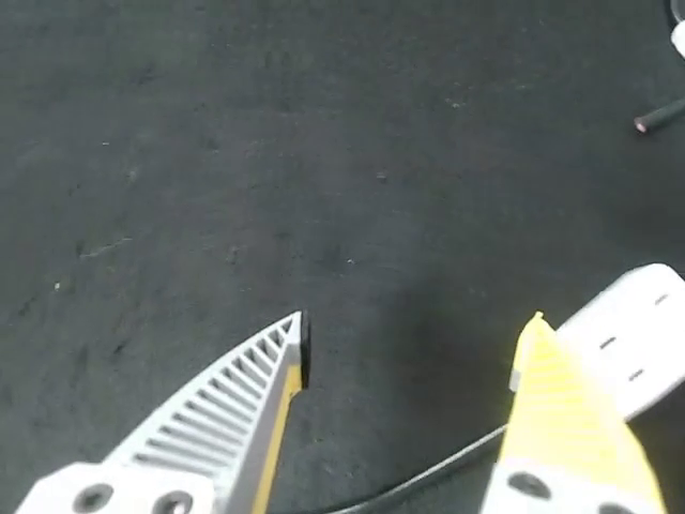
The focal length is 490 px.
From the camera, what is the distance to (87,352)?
0.18 m

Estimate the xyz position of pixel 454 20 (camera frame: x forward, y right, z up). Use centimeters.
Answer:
(19.8, 5.0, 9.3)

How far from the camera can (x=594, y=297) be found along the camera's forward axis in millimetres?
169

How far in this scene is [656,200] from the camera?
0.574ft

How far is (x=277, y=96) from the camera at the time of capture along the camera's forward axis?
0.20 meters

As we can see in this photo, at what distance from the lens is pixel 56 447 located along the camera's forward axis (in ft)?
0.57

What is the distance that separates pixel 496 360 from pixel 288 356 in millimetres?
86

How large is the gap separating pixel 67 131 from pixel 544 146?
0.19m

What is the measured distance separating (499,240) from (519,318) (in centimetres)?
2.9

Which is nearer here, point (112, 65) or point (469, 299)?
point (469, 299)

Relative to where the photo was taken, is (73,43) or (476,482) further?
(73,43)

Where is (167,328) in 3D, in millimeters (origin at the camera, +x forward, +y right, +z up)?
(181, -61, -29)

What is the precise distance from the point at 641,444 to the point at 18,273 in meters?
0.23

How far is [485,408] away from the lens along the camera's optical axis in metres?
0.16

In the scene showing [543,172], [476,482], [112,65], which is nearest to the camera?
[476,482]

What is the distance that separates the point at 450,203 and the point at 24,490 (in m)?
0.18

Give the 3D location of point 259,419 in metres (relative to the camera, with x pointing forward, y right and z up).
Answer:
(0.092, -0.013, -0.032)

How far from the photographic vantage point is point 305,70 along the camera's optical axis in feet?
0.65

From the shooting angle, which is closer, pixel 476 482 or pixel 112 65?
pixel 476 482

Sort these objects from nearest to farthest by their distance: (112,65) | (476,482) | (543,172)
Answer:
1. (476,482)
2. (543,172)
3. (112,65)

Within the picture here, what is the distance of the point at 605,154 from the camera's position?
180mm

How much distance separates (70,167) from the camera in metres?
0.20

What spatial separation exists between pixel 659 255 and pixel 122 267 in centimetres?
19.6
